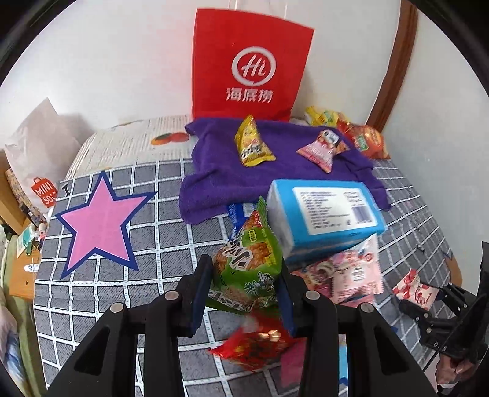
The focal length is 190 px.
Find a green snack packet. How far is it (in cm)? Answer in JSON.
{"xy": [254, 241], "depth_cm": 10.8}
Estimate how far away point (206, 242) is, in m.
0.22
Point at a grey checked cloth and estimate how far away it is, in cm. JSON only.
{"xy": [159, 195], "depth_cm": 25.5}
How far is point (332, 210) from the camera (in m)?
0.20
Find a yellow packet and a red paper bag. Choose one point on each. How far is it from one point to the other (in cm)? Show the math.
Yellow packet: pixel (252, 143), depth: about 30.1 cm
Red paper bag: pixel (248, 64), depth: about 26.8 cm
Difference in the image plane: about 15.9 cm
Depth difference = 30.1 - 26.8 = 3.3 cm
Distance = sqrt(difference in the image plane^2 + depth difference^2) = sqrt(15.9^2 + 3.3^2) = 16.2 cm
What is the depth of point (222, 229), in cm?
23.7
